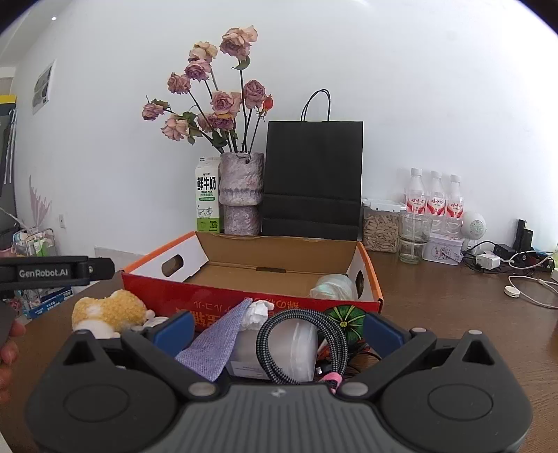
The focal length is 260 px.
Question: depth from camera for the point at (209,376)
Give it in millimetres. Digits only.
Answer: 175

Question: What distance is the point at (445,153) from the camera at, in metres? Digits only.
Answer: 0.597

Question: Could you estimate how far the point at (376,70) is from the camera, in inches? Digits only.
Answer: 22.9

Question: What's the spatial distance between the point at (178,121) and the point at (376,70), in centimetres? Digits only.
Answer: 57.7

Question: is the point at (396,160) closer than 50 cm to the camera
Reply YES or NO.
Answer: NO.

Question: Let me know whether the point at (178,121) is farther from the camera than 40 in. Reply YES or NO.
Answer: NO.

